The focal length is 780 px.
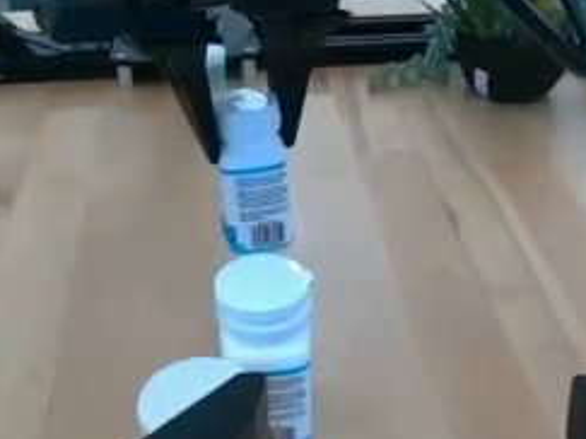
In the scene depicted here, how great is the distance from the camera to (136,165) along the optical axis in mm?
582

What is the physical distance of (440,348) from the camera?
1.321 feet

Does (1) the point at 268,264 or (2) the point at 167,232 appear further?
(2) the point at 167,232

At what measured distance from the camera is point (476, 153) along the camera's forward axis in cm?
58.3

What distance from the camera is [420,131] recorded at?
61.6 centimetres

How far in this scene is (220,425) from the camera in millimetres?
89

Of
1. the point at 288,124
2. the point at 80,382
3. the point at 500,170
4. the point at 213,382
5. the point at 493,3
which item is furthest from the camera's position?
the point at 493,3

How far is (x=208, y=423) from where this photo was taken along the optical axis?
8.9 cm

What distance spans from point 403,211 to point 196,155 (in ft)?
0.547

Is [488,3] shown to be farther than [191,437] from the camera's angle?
Yes

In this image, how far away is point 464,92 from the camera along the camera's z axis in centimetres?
67.5

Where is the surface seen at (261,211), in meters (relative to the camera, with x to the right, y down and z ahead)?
(-0.017, -0.004, 0.433)

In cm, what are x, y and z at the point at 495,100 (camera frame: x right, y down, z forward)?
(17.1, -10.0, 65.7)

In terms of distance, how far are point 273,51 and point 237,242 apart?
0.107 meters

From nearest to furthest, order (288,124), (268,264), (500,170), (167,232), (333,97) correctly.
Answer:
(268,264)
(288,124)
(167,232)
(500,170)
(333,97)

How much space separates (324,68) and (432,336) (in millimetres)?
372

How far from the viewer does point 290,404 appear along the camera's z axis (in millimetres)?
328

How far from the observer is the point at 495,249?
478mm

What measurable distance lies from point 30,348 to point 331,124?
1.011ft

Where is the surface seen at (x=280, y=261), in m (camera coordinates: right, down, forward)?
(-0.005, 0.018, 0.330)

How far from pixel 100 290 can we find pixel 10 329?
5.3 centimetres

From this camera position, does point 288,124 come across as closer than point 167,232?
Yes

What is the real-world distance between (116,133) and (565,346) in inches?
15.05
